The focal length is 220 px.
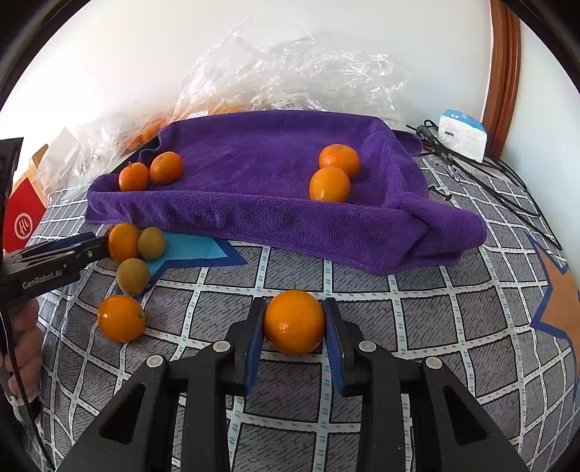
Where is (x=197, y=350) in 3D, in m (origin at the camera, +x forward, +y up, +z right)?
(0.110, -0.059, -0.056)

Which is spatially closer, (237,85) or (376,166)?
(376,166)

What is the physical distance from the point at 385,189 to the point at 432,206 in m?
0.056

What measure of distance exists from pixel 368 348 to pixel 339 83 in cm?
39.1

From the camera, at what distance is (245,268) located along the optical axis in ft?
0.488

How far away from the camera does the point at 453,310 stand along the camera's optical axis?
4.43 inches

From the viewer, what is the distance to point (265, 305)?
0.358 feet

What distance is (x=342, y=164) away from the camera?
7.29 inches

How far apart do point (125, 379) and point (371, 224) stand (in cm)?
18.2

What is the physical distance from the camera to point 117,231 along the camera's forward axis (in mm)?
142

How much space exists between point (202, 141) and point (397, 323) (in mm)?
337

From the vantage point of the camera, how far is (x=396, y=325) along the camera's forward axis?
114mm

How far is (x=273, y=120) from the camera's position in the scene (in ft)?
0.914

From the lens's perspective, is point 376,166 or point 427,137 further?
point 427,137

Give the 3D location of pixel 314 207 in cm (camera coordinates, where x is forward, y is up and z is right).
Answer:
(13.1, 2.4, 1.2)

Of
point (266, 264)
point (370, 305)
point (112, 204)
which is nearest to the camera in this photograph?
point (370, 305)

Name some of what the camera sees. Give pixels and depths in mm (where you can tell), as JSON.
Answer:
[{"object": "towel", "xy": [254, 218], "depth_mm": 145}, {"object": "red box", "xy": [24, 218]}, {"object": "loose orange", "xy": [121, 318], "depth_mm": 101}]

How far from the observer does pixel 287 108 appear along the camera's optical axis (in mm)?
297
